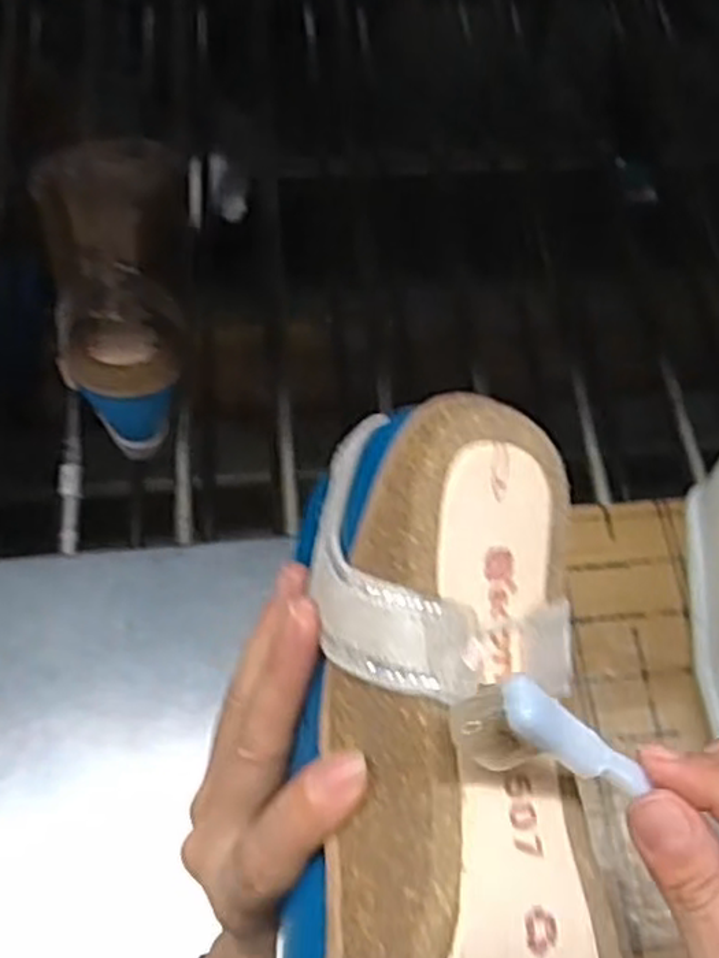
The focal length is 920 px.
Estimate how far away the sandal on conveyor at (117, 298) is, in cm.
58.3
